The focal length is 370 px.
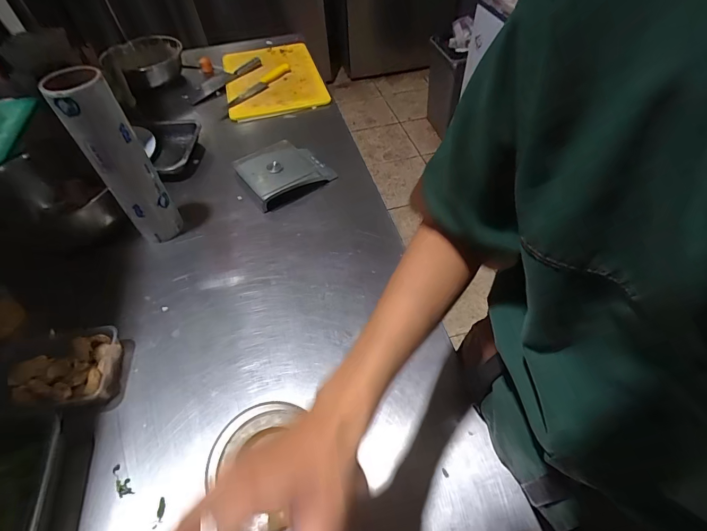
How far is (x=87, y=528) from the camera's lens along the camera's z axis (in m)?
0.470

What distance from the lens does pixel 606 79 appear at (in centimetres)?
17.6

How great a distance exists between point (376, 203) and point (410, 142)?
1.790 metres

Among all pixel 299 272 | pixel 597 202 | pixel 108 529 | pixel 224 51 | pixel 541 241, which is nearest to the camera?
pixel 597 202

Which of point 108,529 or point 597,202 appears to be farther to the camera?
point 108,529

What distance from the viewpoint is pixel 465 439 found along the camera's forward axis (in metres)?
0.503

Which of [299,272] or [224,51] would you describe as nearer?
[299,272]

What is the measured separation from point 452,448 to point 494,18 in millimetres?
1945

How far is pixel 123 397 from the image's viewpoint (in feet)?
1.842

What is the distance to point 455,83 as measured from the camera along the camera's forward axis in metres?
2.050

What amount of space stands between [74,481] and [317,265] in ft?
1.560

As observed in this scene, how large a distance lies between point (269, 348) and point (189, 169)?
20.98 inches

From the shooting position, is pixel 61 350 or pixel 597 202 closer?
pixel 597 202

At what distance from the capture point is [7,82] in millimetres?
1249

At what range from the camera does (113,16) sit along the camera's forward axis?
117.8cm

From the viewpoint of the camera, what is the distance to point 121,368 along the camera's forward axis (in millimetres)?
600

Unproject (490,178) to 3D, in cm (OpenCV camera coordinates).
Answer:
(9.6, -6.1, 25.8)

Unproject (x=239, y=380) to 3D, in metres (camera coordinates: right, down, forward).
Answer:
(-0.177, 0.179, 0.571)

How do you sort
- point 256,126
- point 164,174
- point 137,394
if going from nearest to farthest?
1. point 137,394
2. point 164,174
3. point 256,126

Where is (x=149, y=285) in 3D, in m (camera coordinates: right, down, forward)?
(-0.377, 0.038, 0.678)

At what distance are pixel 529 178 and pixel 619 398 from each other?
17.9 cm

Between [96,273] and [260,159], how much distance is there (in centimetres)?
40.5

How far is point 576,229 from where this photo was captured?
210 mm
